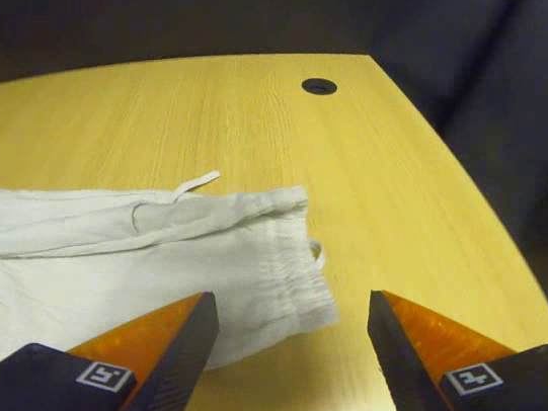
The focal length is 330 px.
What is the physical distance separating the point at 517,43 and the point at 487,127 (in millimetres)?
195

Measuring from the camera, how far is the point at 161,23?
1.291ft

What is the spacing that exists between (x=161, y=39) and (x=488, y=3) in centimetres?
59.1

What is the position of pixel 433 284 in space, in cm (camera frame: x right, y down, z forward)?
(13.0, 8.0, 24.1)

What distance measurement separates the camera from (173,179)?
322 millimetres

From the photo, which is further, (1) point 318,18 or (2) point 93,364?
(1) point 318,18

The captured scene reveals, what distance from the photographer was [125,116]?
39.5 centimetres

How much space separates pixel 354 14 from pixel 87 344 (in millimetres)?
565

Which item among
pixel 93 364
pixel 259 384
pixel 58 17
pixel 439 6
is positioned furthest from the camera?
pixel 439 6

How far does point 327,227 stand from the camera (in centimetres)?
28.4

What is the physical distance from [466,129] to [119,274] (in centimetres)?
63.0

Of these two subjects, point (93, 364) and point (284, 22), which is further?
point (284, 22)

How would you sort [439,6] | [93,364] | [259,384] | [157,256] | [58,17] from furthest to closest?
1. [439,6]
2. [58,17]
3. [157,256]
4. [259,384]
5. [93,364]

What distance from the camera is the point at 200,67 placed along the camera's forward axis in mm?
487

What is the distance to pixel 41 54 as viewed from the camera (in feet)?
1.231

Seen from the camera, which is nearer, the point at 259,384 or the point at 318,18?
the point at 259,384

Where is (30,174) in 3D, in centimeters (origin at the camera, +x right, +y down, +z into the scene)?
(-30.4, -2.9, 32.1)

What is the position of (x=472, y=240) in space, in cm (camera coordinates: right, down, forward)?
(18.7, 4.4, 26.7)

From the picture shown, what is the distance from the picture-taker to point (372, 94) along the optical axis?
0.438m

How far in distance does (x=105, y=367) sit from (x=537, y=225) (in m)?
0.631

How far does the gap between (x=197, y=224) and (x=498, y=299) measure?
0.273 metres

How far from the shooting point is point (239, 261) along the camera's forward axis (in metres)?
0.251

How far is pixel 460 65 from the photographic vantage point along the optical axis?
0.527m
